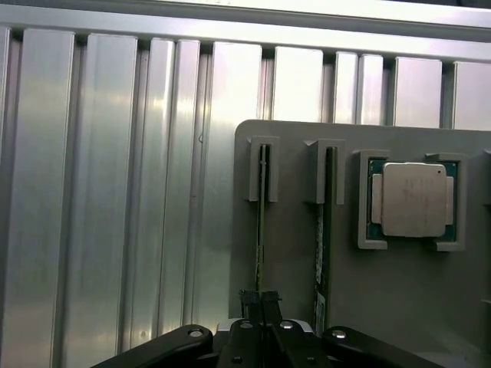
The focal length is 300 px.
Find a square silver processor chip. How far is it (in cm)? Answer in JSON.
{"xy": [413, 187], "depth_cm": 17.4}
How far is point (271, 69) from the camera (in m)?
0.197
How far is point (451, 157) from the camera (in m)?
0.178
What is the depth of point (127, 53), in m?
0.190
